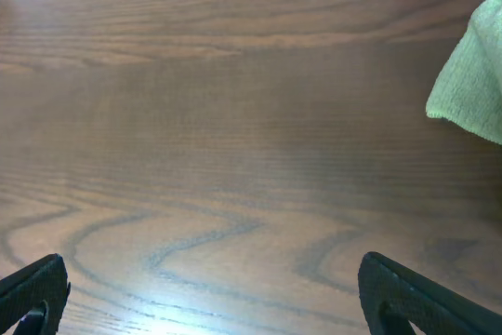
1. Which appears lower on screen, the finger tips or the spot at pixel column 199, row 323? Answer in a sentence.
In the photo, the spot at pixel column 199, row 323 appears lower than the finger tips.
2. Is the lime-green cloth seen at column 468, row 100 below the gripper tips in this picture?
No.
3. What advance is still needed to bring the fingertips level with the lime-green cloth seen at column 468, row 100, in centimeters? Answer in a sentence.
Along the tool axis, the lime-green cloth seen at column 468, row 100 sits beyond the tool tip by 16.7 cm.
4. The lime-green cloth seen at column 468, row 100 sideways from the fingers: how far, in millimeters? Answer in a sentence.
The left-right offset of the lime-green cloth seen at column 468, row 100 with respect to the end effector is 205 mm right.
